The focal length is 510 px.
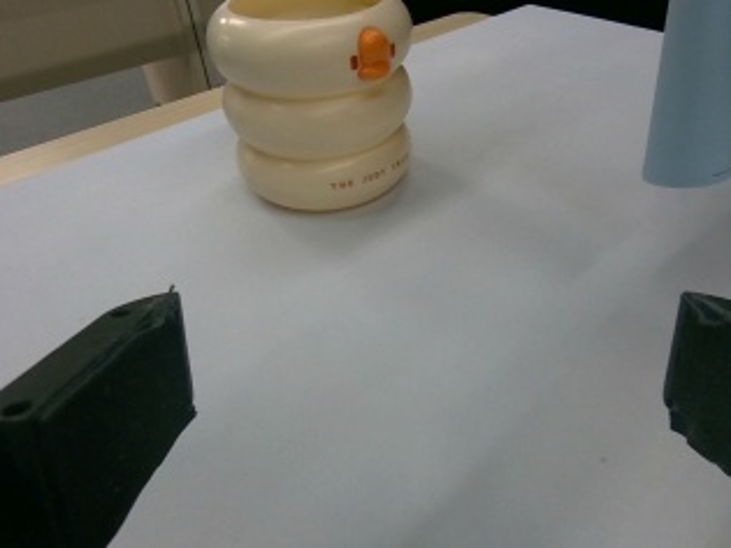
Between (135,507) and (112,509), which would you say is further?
(135,507)

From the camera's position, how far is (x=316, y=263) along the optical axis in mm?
261

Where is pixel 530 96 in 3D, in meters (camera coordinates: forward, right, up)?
(0.400, 0.133, 0.143)

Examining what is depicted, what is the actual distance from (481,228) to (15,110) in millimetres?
1649

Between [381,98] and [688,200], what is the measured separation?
0.189 m

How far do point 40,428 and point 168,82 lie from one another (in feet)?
6.141

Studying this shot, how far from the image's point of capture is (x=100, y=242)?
0.283 m

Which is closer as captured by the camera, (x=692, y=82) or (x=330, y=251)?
(x=692, y=82)

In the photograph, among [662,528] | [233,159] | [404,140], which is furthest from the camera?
[233,159]

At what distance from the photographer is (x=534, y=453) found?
176mm

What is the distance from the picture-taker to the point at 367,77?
23.6cm

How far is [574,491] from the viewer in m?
0.165

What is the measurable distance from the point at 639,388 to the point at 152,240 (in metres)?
0.250

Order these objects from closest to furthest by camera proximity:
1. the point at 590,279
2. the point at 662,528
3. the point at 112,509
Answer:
the point at 112,509 < the point at 662,528 < the point at 590,279

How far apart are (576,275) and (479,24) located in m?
0.419

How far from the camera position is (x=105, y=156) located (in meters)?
0.361

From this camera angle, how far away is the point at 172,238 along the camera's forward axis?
283 mm

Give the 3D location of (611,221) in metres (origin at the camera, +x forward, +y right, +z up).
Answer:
(0.274, 0.137, 0.029)

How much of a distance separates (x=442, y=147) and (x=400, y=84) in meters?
0.088

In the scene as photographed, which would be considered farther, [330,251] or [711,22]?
[330,251]

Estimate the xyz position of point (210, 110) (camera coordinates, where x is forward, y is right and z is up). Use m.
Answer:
(0.443, -0.134, 0.142)

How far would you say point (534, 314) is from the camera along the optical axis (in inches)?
8.88

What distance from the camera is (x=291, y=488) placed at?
0.172m
